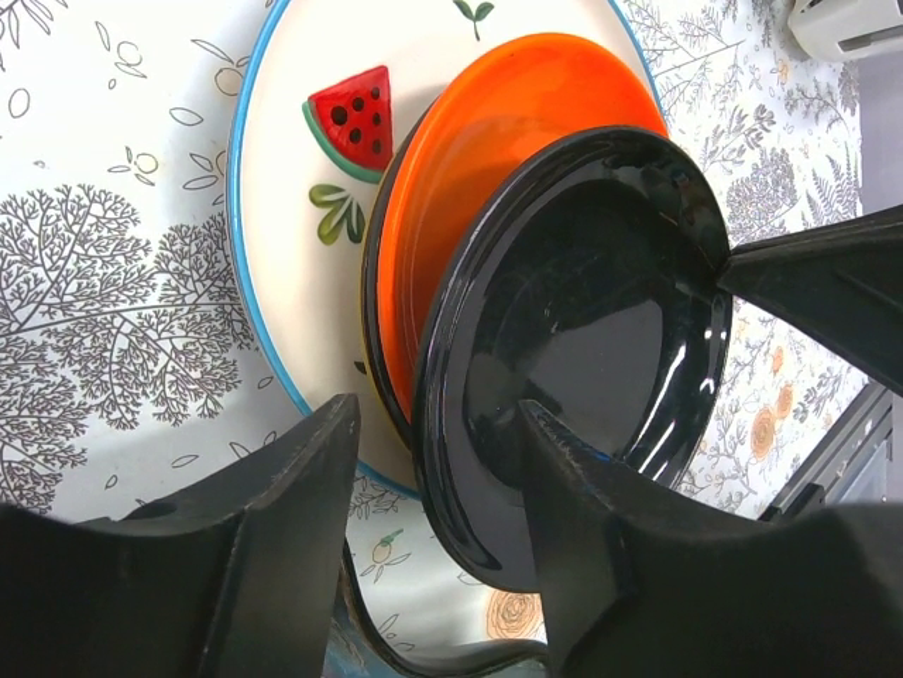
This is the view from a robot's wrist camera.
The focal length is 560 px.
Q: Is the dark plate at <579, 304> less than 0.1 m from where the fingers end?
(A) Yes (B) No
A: A
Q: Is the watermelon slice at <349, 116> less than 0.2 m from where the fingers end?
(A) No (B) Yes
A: B
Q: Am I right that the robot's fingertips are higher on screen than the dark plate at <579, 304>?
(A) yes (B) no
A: B
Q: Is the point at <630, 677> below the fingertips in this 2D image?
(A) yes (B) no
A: A
